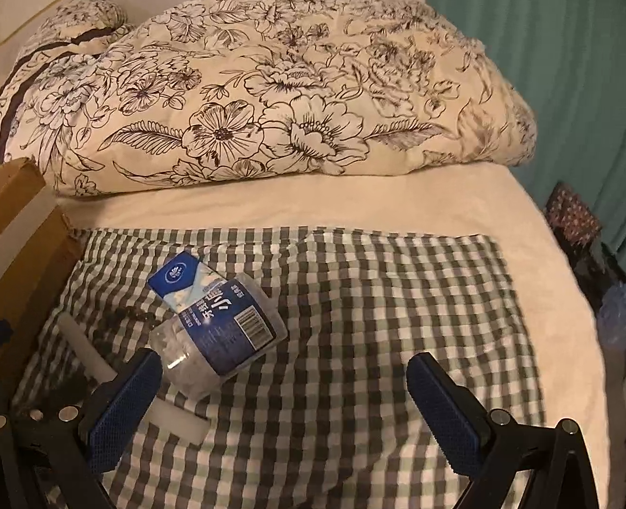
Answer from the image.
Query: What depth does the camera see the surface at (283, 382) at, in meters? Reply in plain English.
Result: The surface at (283, 382) has a depth from the camera of 0.206 m.
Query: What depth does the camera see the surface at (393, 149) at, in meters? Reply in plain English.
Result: The surface at (393, 149) has a depth from the camera of 0.360 m.
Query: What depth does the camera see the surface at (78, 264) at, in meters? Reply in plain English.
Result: The surface at (78, 264) has a depth from the camera of 0.280 m.
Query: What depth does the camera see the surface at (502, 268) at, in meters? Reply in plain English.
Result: The surface at (502, 268) has a depth from the camera of 0.257 m.
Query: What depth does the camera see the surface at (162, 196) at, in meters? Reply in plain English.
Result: The surface at (162, 196) has a depth from the camera of 0.371 m.
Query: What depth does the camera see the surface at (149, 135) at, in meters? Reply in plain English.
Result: The surface at (149, 135) has a depth from the camera of 0.319 m.
